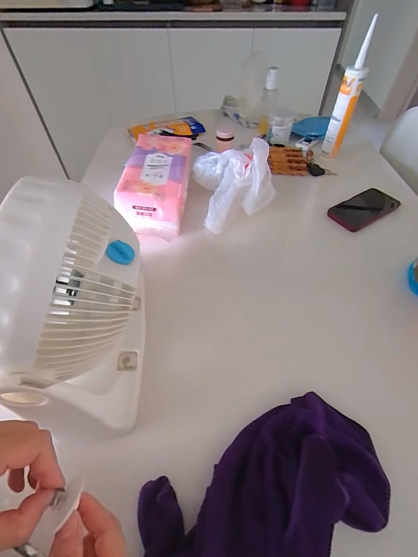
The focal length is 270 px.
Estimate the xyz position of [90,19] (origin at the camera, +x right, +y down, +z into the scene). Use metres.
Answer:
(-0.577, -1.256, 1.301)

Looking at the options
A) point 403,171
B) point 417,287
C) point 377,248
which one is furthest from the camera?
point 403,171

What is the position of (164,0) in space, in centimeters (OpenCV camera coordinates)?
(-20.7, -130.1, 125.4)

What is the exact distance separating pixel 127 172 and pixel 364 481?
2.035 ft

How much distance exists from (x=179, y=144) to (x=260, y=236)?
0.293m

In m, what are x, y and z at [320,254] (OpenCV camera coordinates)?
(0.243, -0.052, 0.584)

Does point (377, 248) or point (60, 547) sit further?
point (377, 248)

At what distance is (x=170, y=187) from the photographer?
541 mm

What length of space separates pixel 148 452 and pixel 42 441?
172 millimetres

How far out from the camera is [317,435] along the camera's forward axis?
307mm

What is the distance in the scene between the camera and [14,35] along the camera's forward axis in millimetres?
1422

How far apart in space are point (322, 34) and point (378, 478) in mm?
1641

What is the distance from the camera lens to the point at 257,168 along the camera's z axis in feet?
1.800

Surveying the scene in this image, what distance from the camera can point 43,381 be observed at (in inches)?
9.18

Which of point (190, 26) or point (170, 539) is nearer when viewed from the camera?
point (170, 539)

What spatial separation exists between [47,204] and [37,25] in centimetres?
183.6

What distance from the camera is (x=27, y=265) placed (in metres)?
0.208

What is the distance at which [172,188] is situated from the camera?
540mm

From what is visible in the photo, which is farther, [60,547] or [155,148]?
[155,148]

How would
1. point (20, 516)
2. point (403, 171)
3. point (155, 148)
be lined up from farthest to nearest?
point (403, 171) > point (155, 148) > point (20, 516)

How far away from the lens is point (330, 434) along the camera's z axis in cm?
31.0

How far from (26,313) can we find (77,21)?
1782mm

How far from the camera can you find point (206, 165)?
58.8 centimetres
